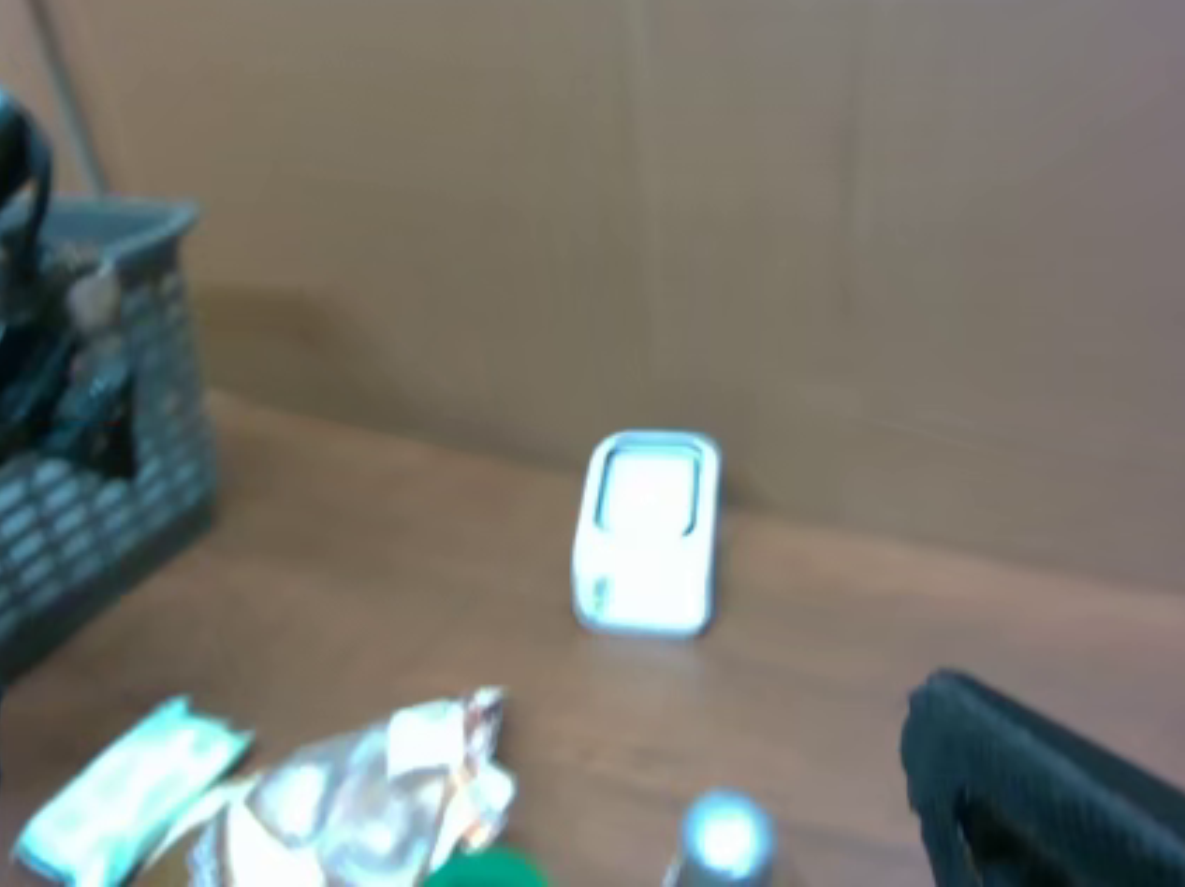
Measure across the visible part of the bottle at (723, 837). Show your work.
Real size ≈ 3.2 cm
Edges: (680, 837), (776, 837)
Size in pixels = 776 - 680 = 96 px
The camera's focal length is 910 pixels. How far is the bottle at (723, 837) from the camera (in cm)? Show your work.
Distance from the camera = focal length × real size / size in pixels = 910 × 3.2 / 96 = 30.3 cm
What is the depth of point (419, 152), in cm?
76.6
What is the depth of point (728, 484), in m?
0.74
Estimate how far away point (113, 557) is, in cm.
72.5
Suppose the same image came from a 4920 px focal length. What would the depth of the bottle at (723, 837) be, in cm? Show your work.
Distance from the camera = focal length × real size / size in pixels = 4920 × 3.2 / 96 = 164.0 cm
